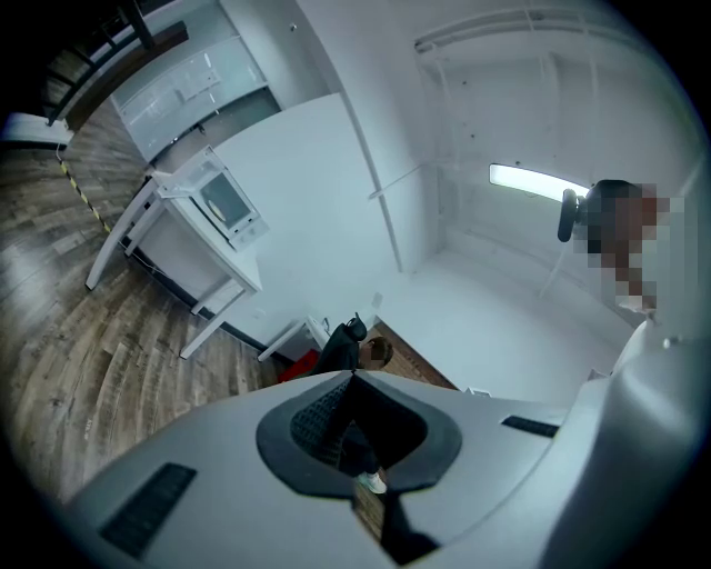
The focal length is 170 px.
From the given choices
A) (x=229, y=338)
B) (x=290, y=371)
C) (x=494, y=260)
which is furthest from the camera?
(x=494, y=260)

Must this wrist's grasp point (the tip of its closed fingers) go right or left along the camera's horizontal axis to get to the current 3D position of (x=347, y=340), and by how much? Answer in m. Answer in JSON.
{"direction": "left", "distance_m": 0.071}

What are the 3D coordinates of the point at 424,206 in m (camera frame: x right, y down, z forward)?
(0.979, -1.144, 2.124)

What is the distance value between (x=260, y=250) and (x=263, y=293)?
0.453m

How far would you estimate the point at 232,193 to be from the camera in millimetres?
769

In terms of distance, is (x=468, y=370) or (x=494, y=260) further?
(x=494, y=260)

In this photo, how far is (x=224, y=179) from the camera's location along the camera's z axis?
699mm

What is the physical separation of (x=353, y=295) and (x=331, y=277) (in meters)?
0.473

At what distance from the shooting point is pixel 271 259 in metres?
1.464

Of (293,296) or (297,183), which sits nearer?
(297,183)

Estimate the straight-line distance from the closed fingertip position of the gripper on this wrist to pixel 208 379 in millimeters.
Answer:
1468

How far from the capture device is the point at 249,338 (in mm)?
1710

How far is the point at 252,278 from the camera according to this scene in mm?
919

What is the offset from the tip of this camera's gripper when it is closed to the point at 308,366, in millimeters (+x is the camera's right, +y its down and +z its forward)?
(-514, 801, 1589)

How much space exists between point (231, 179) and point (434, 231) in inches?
105.35

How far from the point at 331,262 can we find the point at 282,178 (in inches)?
38.08

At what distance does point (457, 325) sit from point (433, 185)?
1931 mm

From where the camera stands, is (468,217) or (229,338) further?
(468,217)

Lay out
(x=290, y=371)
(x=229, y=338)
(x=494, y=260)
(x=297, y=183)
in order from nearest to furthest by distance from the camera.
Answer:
1. (x=297, y=183)
2. (x=229, y=338)
3. (x=290, y=371)
4. (x=494, y=260)

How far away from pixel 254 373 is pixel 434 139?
11.443 feet

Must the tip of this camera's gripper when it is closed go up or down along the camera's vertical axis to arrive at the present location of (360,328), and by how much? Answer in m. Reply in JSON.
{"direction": "down", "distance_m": 0.309}

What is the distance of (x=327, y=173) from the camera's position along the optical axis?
1.346 m

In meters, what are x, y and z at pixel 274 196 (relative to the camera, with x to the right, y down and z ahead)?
(-0.662, -0.761, 1.220)

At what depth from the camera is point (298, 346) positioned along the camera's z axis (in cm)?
210.4

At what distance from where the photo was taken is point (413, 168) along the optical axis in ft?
5.677

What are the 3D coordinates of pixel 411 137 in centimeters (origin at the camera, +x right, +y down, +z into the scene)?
(65.1, -173.3, 150.0)

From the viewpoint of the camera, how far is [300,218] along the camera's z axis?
4.689 ft
